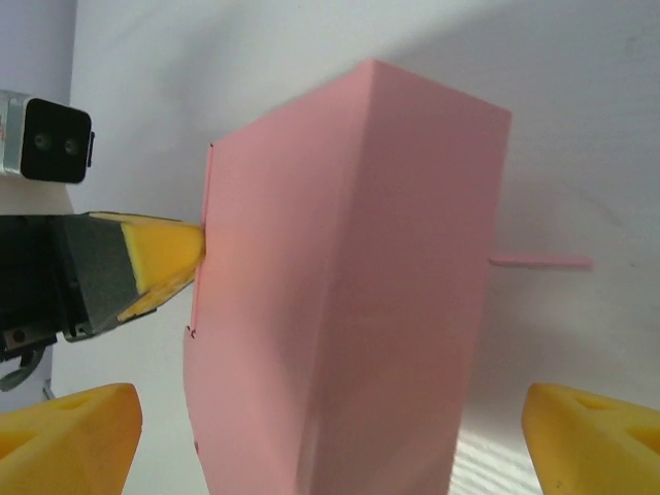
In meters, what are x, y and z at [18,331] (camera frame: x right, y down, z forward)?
(-0.155, 0.042, 0.197)

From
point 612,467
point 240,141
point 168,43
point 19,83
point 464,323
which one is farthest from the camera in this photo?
point 19,83

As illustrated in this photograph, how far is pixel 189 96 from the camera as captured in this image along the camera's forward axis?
313mm

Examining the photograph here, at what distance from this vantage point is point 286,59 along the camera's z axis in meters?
0.224

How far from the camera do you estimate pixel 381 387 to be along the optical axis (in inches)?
3.21

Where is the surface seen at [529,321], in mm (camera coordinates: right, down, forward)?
(63, 24, 128)

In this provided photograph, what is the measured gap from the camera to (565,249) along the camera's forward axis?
0.121 meters

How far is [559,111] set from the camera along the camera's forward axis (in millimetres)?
123

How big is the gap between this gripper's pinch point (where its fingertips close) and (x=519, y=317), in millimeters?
71

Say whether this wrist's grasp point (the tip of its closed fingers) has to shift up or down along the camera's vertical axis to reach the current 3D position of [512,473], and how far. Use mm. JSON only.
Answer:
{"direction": "down", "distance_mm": 38}

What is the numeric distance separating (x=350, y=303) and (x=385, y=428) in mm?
28

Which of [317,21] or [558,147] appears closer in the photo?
[558,147]

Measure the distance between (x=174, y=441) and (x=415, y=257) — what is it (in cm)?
30.5

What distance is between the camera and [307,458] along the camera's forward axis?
0.078m

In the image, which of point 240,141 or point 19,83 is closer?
point 240,141

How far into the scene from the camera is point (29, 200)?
8.39 inches

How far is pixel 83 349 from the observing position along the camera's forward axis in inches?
20.73

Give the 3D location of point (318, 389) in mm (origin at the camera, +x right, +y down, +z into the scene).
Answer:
(-3, 27, 77)

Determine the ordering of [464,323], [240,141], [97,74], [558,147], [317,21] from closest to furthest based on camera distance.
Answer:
[464,323]
[558,147]
[240,141]
[317,21]
[97,74]

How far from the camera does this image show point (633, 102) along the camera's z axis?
11.0cm

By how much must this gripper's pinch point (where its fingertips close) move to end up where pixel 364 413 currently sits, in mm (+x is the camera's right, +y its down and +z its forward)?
(6, -2, -13)

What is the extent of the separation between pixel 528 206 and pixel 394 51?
89 mm

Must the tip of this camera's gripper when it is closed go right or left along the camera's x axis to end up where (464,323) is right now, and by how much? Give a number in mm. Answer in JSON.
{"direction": "right", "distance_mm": 28}

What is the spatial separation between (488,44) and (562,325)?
0.321 feet

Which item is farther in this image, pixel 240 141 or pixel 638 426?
pixel 240 141

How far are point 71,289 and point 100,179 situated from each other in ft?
1.093

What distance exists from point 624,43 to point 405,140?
3.33 inches
